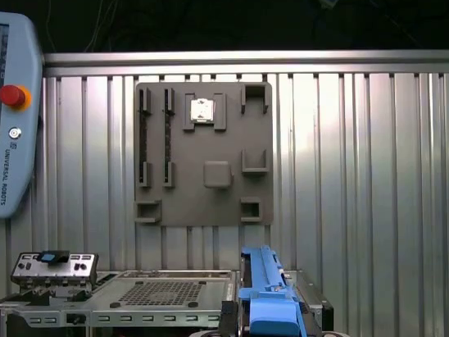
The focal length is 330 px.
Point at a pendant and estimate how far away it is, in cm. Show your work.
Position in the image: (6, 112)
Endpoints: (13, 14), (13, 213)
Apparent span = 213 - 14 = 199 px
Physical span ≈ 28.7 cm
Distance from the camera = focal length × physical span / apparent span = 330 × 28.7 / 199 = 47.6 cm
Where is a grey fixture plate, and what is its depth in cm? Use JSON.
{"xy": [204, 153], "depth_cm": 49.0}
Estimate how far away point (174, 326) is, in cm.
33.3
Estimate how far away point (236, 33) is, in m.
1.342
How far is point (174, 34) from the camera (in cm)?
134.0
